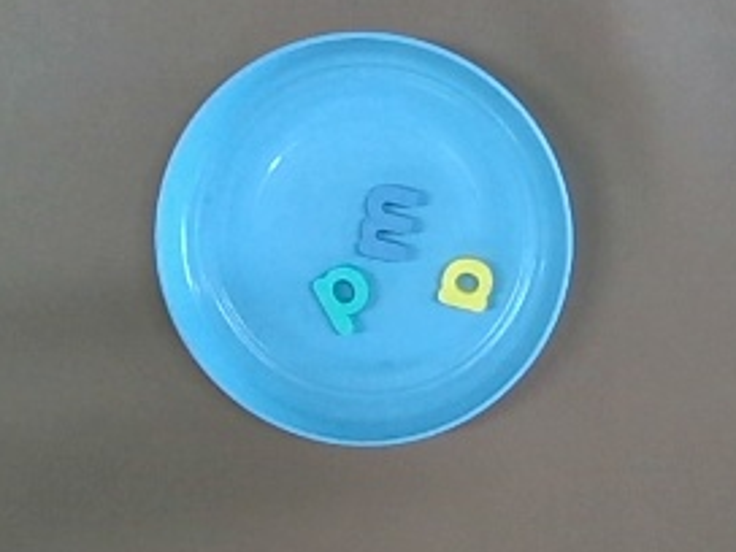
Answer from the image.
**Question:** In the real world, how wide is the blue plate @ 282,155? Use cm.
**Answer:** Approximately 20.0 cm.

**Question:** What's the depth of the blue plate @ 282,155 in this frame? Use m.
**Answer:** Approximately 0.513 m.

